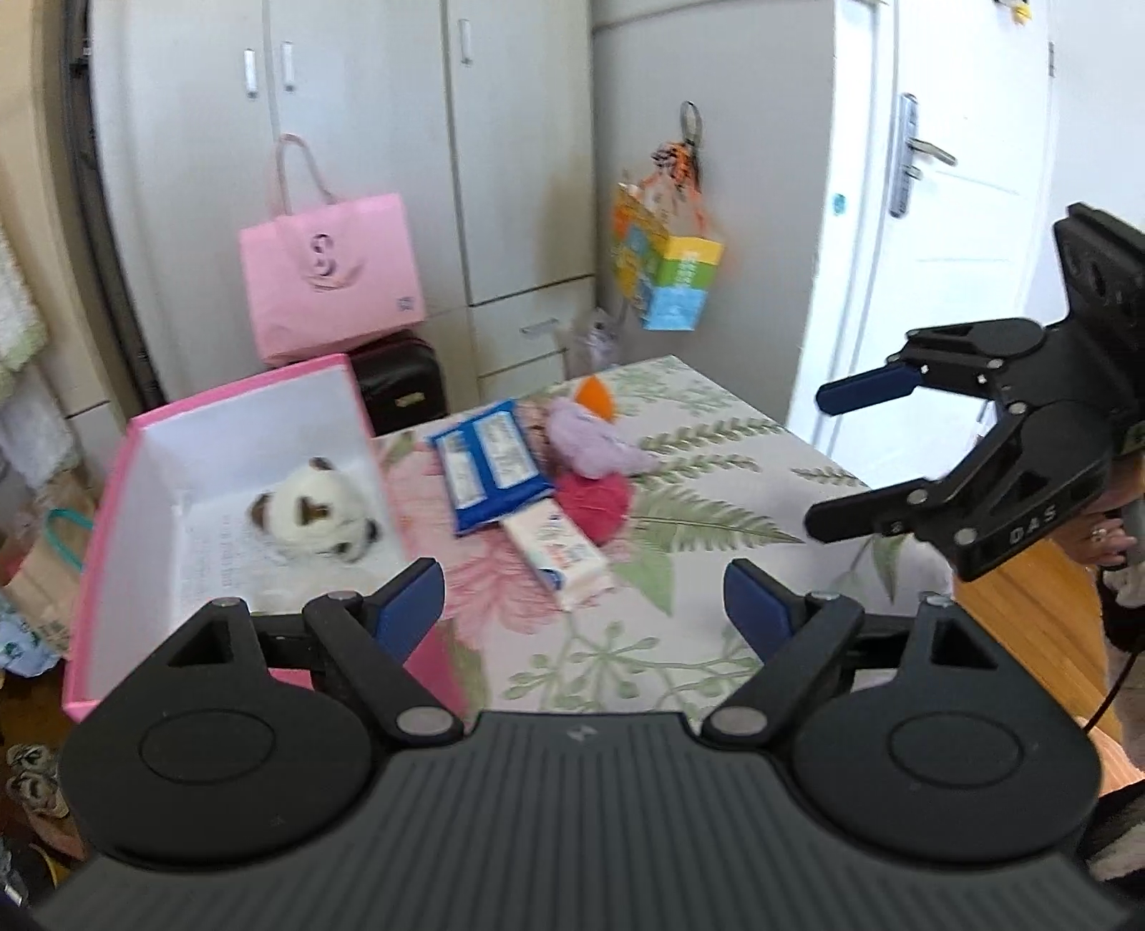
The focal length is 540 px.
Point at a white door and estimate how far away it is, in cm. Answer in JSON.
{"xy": [930, 214], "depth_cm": 76.1}
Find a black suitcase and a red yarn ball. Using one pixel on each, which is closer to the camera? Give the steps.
Black suitcase: pixel (401, 382), depth ≈ 90.9 cm
Red yarn ball: pixel (593, 501), depth ≈ 38.2 cm
Compare the depths: 38.2 < 90.9
Closer: red yarn ball
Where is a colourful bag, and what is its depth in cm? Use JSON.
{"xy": [665, 272], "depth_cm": 88.6}
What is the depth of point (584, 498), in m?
0.384
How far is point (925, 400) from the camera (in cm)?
108.2
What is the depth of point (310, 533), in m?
0.322
